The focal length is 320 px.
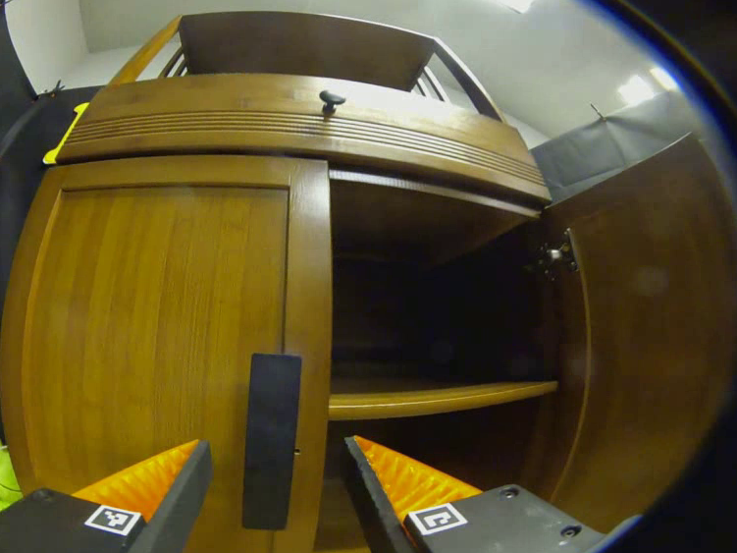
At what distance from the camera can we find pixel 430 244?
487 millimetres

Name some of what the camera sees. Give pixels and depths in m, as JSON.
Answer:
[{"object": "inner shelf", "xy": [434, 395], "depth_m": 0.287}]

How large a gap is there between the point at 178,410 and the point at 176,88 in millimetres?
369

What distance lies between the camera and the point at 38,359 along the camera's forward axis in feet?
0.419

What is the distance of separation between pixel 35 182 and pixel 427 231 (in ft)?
3.113

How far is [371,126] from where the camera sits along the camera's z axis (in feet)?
0.967

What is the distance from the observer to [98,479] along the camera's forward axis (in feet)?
0.394

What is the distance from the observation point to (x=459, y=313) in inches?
21.20

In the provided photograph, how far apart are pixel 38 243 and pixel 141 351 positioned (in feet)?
0.482

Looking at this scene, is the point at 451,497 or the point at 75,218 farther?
the point at 75,218

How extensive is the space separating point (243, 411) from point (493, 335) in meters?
0.382

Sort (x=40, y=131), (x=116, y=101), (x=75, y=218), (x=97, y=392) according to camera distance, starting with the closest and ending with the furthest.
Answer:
(x=97, y=392) → (x=75, y=218) → (x=116, y=101) → (x=40, y=131)

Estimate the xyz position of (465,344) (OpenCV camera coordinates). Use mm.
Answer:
(172, 125, 512)

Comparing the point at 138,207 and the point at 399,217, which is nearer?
the point at 138,207

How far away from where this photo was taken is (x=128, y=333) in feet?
0.548

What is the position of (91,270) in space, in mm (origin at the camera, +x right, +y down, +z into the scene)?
(-203, -9, 167)

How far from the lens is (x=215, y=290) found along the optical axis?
0.651ft

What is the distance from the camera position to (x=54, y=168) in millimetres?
168
